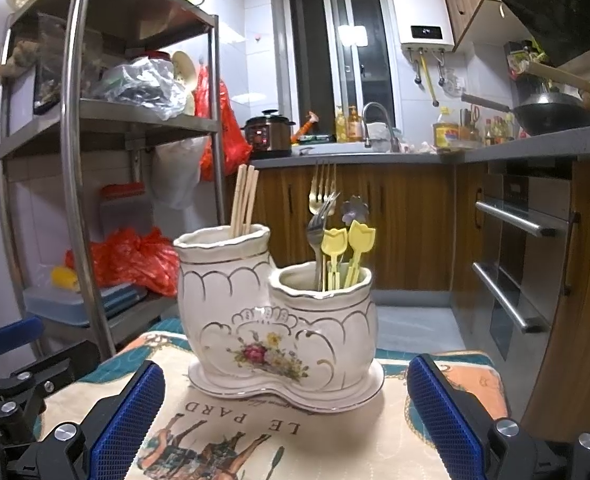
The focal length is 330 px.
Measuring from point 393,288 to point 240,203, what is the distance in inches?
58.37

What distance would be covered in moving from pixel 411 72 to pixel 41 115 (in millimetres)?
2078

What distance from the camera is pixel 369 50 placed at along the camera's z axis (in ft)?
6.696

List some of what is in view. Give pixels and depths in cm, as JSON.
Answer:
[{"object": "steel shelf rack", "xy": [76, 162], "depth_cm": 46.0}, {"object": "oven", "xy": [515, 263], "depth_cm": 71.2}, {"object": "white ceramic double utensil holder", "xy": [282, 316], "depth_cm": 23.6}]

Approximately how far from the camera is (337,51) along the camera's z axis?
2.097m

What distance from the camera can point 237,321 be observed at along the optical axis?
0.241 m

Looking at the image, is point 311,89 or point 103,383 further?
point 311,89

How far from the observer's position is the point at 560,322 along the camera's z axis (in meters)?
0.451

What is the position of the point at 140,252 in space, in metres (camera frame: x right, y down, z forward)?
(-0.376, 0.025, 0.731)

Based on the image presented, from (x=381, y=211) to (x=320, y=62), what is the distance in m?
1.317

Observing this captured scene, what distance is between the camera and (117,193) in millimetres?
887

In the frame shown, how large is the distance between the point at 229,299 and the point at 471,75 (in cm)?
214.9

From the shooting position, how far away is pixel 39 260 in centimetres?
68.7

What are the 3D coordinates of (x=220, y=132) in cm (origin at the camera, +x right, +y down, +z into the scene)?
(-22.8, -34.0, 96.2)

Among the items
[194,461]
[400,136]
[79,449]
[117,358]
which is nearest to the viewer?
[79,449]

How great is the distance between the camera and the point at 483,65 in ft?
4.953

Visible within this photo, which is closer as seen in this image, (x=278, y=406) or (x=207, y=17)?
(x=278, y=406)

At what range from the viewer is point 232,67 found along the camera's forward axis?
6.164 ft
